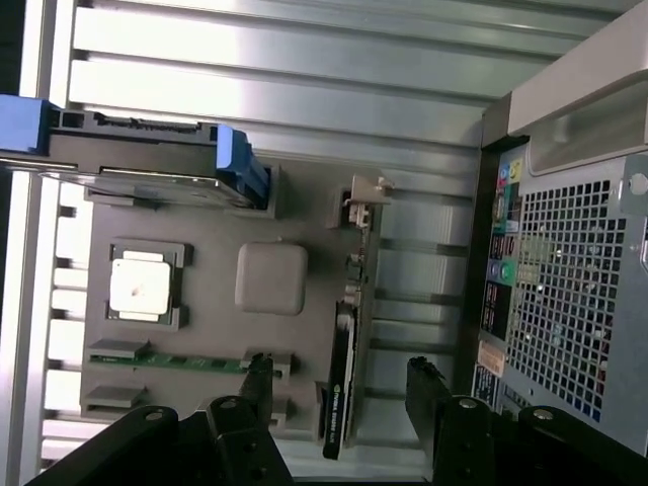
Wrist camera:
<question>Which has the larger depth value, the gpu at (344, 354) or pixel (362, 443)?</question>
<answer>Pixel (362, 443)</answer>
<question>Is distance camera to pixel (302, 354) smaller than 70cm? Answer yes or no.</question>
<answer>Yes</answer>
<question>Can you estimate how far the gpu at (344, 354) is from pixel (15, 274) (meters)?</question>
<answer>Around 0.262m</answer>
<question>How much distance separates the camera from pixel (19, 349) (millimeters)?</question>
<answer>Around 306mm</answer>
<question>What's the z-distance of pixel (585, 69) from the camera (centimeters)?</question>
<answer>Around 18.6cm</answer>
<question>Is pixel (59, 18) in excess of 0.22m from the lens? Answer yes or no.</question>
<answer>Yes</answer>
